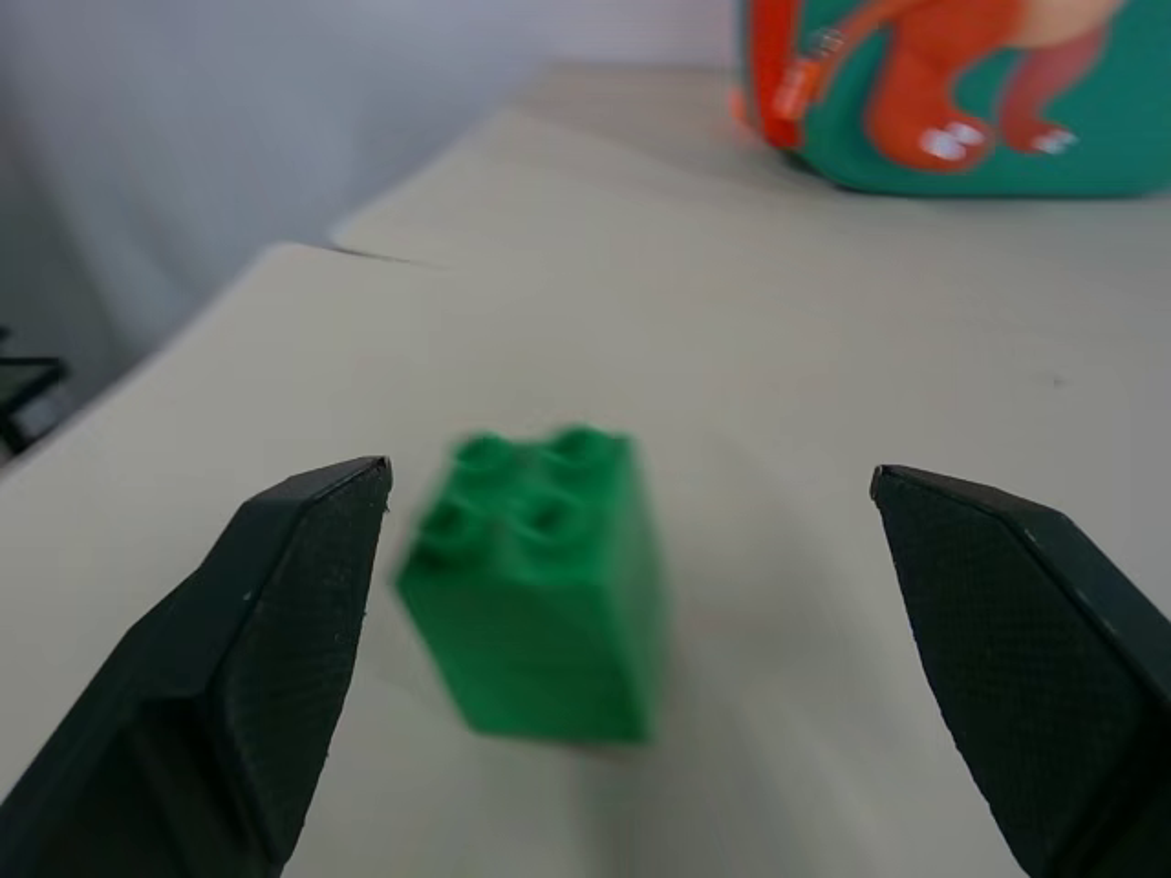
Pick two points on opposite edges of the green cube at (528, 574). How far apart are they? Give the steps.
True size ≈ 5.3 cm
Opposite edges: (528, 439), (528, 738)
Size in the image = 738 - 439 = 299 px
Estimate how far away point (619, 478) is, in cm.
12.2
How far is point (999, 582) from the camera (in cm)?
7.4
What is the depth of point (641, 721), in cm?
12.2
